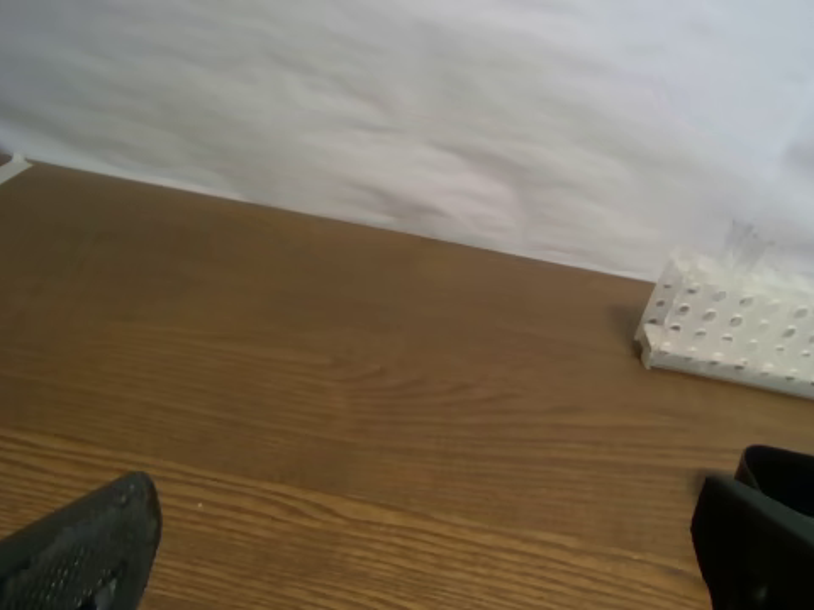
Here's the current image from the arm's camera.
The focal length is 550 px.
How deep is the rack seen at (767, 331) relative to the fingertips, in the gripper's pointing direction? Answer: 323mm
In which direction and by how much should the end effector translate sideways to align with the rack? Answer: right: 268mm
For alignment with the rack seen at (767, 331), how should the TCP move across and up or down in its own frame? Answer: right: 268mm, down: 139mm
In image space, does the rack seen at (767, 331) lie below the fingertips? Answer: no
